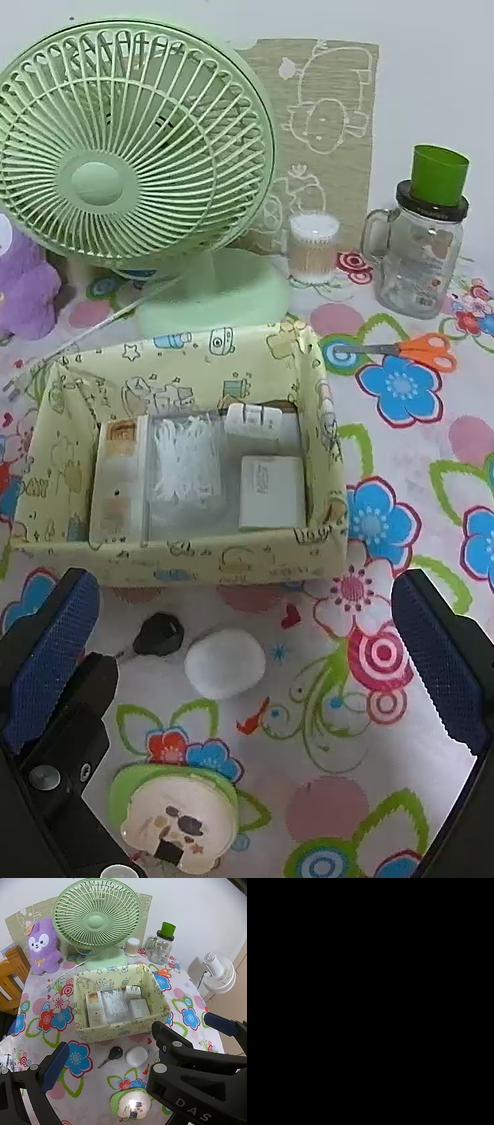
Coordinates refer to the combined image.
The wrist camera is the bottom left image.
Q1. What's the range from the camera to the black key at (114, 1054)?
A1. ~0.259 m

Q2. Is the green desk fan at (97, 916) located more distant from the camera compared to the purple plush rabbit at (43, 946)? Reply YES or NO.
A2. NO

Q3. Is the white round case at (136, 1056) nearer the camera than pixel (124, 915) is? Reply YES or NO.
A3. NO

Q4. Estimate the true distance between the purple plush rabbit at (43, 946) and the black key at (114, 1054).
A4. ~0.416 m

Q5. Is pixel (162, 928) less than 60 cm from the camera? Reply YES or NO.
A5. YES

